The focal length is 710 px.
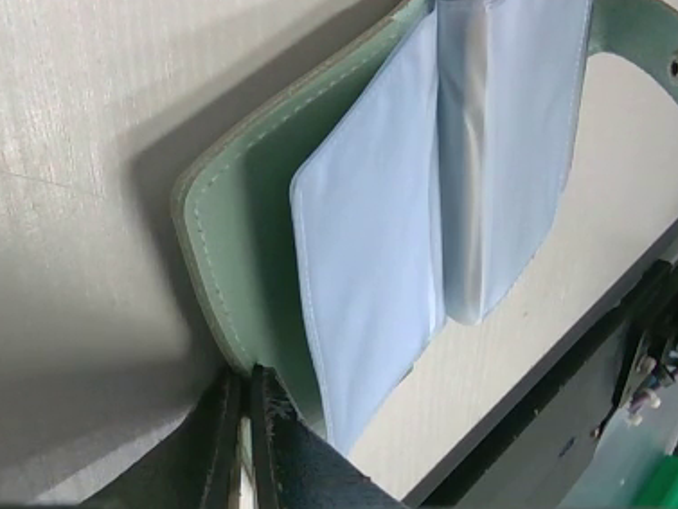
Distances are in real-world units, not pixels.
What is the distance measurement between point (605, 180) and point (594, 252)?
4.2 cm

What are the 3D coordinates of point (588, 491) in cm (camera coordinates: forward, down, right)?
(57.6, 19.1, 20.1)

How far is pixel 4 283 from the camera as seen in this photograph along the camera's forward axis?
0.318 ft

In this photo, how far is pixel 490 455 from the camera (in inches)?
13.11

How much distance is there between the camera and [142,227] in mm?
115

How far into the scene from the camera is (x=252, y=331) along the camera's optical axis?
0.440 ft

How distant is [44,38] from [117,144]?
0.020 meters

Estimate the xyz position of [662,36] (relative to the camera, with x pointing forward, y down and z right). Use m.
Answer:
(0.229, -0.066, 0.098)

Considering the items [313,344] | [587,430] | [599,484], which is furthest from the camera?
[599,484]

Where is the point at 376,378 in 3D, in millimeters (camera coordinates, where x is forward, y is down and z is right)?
(172, 30, 9)

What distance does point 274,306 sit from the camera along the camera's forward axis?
13.8 cm

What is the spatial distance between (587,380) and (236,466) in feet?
1.161

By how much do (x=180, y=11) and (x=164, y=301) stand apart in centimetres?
5.0

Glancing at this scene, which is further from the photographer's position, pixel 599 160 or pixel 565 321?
pixel 565 321

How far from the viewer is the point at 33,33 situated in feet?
0.290

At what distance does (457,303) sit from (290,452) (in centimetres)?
10.7

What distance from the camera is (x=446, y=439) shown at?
10.90 inches

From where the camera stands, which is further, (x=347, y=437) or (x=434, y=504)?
(x=434, y=504)

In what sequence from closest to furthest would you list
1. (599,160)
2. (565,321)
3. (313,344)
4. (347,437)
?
(313,344) → (347,437) → (599,160) → (565,321)

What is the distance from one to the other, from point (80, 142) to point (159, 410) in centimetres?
5.9

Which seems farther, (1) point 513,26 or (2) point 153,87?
(1) point 513,26

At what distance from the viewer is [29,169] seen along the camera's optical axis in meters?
0.094

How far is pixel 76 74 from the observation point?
96mm
